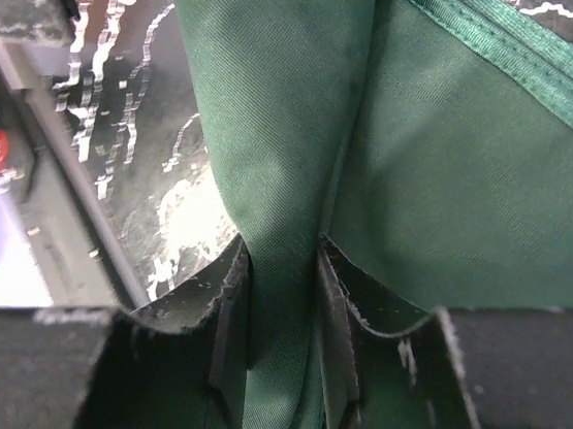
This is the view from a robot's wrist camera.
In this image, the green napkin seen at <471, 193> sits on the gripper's right.
